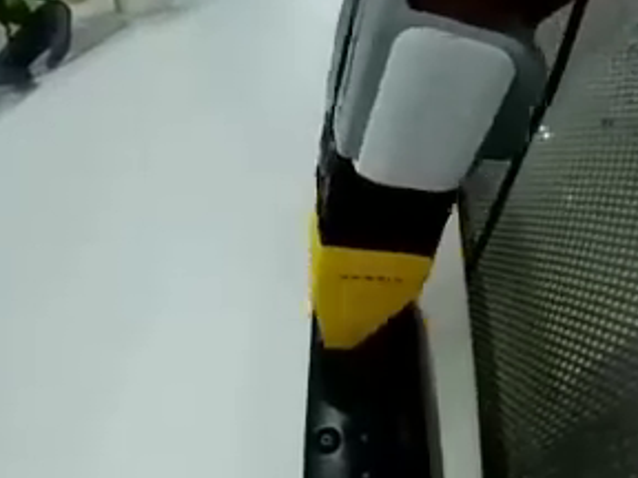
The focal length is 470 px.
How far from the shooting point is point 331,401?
135 mm

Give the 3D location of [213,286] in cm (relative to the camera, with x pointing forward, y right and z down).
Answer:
(19.5, -4.5, 1.9)

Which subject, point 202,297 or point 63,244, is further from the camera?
point 63,244

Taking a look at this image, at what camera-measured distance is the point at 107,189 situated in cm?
26.2

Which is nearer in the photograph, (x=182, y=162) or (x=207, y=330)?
(x=207, y=330)

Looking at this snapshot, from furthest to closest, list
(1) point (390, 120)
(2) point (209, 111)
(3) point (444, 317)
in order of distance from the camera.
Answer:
1. (2) point (209, 111)
2. (3) point (444, 317)
3. (1) point (390, 120)

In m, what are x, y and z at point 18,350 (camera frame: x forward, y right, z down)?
(0.181, -0.140, 0.041)

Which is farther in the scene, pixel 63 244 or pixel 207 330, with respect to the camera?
pixel 63 244

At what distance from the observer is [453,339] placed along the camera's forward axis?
16.4 centimetres

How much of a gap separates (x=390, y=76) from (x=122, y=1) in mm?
696

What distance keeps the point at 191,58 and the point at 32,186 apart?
0.200 metres

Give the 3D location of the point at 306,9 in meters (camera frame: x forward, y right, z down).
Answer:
(0.519, -0.022, -0.279)

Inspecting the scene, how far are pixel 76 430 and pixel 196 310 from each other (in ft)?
0.224

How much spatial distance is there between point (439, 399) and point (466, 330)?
32mm

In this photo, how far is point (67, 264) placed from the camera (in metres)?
0.217

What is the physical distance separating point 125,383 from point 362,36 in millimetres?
149

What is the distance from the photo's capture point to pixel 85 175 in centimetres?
27.9

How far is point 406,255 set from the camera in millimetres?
103

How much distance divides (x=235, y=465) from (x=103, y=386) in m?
0.066

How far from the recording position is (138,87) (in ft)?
1.242

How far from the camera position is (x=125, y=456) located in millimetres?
141

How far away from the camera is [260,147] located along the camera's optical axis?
27.5cm

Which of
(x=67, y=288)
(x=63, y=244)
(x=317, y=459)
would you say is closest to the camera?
(x=317, y=459)
